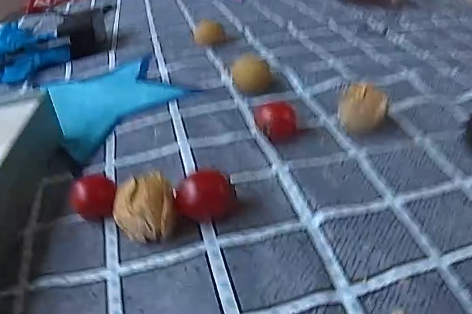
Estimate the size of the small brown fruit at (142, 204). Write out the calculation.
True span: about 2.7 cm
Endpoints: (140, 177), (147, 242)
Span in pixels = sqrt((147 - 140)^2 + (242 - 177)^2) = 65 px
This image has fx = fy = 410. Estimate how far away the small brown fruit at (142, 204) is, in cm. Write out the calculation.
Distance = focal length * true span / span in pixels = 410 * 2.7 / 65 = 17.0 cm
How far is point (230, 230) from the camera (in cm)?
17.3
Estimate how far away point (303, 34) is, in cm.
35.0
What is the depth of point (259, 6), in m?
0.435
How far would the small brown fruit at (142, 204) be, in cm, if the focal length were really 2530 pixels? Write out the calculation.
Distance = focal length * true span / span in pixels = 2530 * 2.7 / 65 = 105.1 cm
